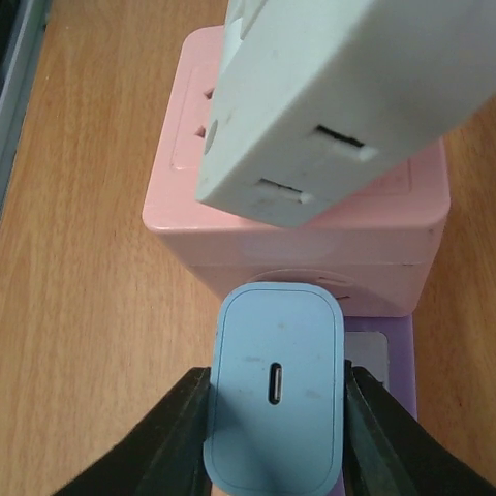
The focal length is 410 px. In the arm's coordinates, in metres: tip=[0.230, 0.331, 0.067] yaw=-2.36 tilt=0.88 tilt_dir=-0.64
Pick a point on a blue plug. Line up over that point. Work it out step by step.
Blue plug: at (277, 398)
Where the gripper would land: (276, 389)
Offset right in the picture ≈ 0.002 m
Offset up in the picture ≈ -0.002 m
Picture right, in the arm's axes = (cos(yaw), sin(yaw)) = (cos(-2.36), sin(-2.36)) = (-0.710, -0.704)
Picture up, in the arm's axes = (-sin(yaw), cos(yaw)) = (0.704, -0.710)
Move = offset right × picture right + offset up × picture up = 0.002 × (-0.710, -0.704) + (-0.002) × (0.704, -0.710) = (-0.003, 0.000) m
New position = tip + move = (0.230, 0.331) + (-0.003, 0.000) = (0.227, 0.331) m
Distance to move = √((-0.003)² + 0.000²) = 0.003 m
Lined up to begin with (within 0.02 m)? 0.003 < 0.02, so yes
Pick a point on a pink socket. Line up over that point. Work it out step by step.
Pink socket: at (308, 238)
Where the gripper would land: (276, 389)
Offset right in the picture ≈ 0.011 m
Offset up in the picture ≈ 0.025 m
Picture right, in the arm's axes = (cos(yaw), sin(yaw)) = (cos(-2.36), sin(-2.36)) = (-0.710, -0.704)
Picture up, in the arm's axes = (-sin(yaw), cos(yaw)) = (0.704, -0.710)
Move = offset right × picture right + offset up × picture up = 0.011 × (-0.710, -0.704) + 0.025 × (0.704, -0.710) = (0.010, -0.025) m
New position = tip + move = (0.230, 0.331) + (0.010, -0.025) = (0.240, 0.306) m
Distance to move = √(0.010² + (-0.025)²) = 0.027 m
Lined up to begin with (within 0.02 m)? 0.027 ≥ 0.02, so no
